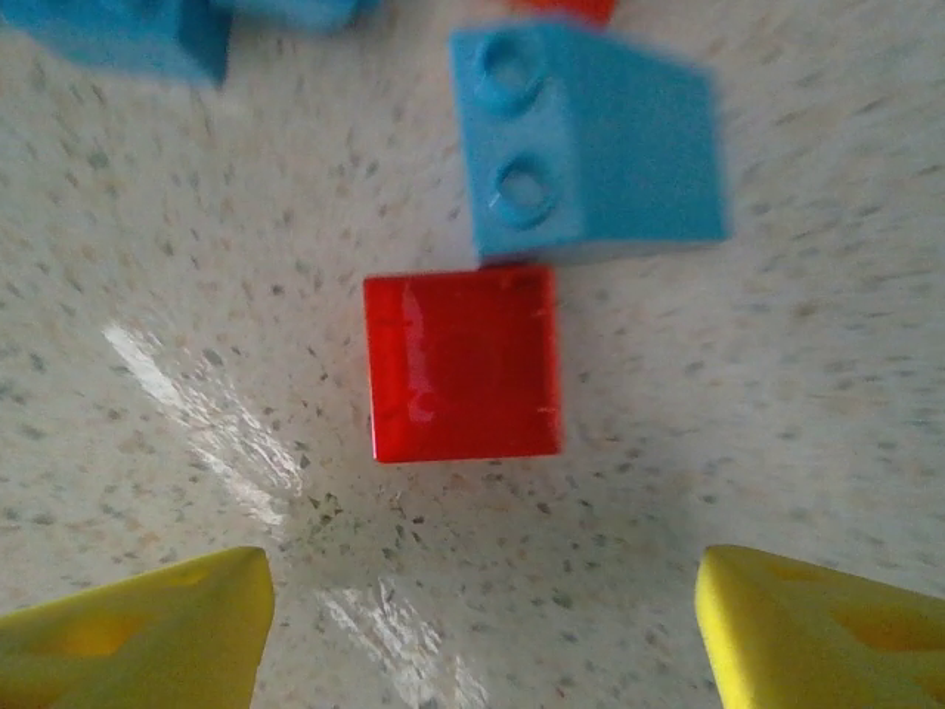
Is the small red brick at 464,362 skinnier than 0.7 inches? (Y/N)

N

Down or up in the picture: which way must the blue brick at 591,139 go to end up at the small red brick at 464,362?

Down

